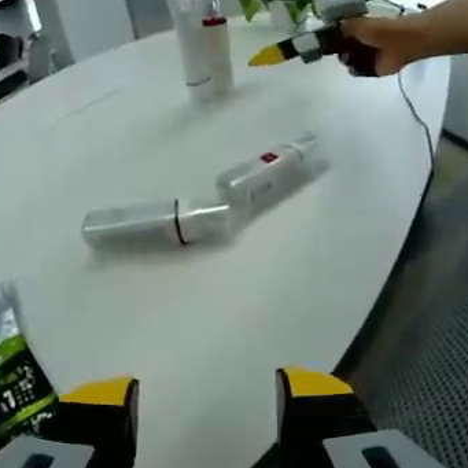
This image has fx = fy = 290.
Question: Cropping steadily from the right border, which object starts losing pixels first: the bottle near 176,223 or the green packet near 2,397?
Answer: The bottle

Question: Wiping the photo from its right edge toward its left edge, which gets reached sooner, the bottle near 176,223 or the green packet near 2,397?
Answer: The bottle

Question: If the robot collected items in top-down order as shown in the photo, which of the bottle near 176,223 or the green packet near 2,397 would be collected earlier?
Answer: The bottle

